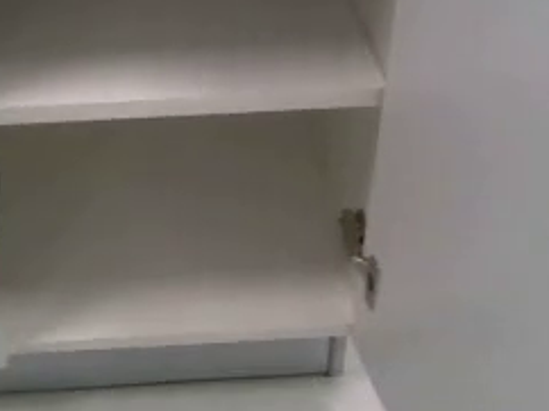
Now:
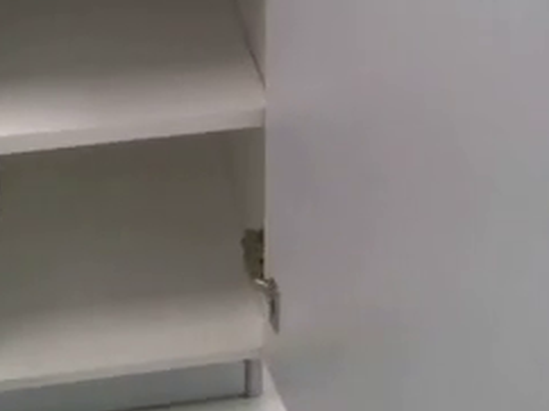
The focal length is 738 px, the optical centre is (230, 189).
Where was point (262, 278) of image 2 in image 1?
[360, 255]
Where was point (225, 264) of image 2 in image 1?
[321, 241]
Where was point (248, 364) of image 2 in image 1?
[333, 342]
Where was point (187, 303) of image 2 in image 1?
[278, 279]
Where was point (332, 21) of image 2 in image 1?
[475, 2]
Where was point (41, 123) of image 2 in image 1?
[170, 91]
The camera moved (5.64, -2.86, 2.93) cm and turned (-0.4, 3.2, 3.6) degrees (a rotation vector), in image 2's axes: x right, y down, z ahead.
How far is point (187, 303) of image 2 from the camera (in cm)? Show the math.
Same point in image 1: (278, 279)
Lens distortion: small
Without the rotation = (278, 279) rotated by (0.4, -3.2, -3.6) degrees = (242, 272)
Shift in x = 242 - 187 = 55 px
Pixels from centre = 242 - 230 = 12 px
Depth = (focal length * move right - pixels from centre * move ahead) / shift = (738 * 5.64 - 12 * 2.93) / 55 = (4162.32 - 35.16) / 55 = 4127.16 / 55 = 75.0 cm
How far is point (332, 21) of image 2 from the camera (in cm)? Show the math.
Same point in image 1: (475, 2)
Lens distortion: small
Without the rotation = (475, 2) rotated by (0.4, -3.2, -3.6) degrees = (418, -14)
Shift in x = 418 - 332 = 86 px
Pixels from centre = 418 - 230 = 188 px
Depth = (focal length * move right - pixels from centre * move ahead) / shift = (738 * 5.64 - 188 * 2.93) / 86 = (4162.32 - 550.84) / 86 = 3611.48 / 86 = 42.0 cm
